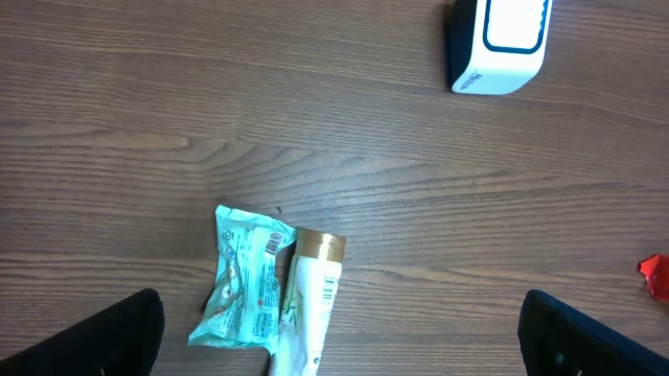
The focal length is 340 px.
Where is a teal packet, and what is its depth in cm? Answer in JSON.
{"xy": [237, 325], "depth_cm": 30.4}
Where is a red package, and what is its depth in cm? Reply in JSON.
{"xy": [653, 266], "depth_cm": 44.3}
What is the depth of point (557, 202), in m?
0.425
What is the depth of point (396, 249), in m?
0.375
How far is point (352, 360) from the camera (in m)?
0.352
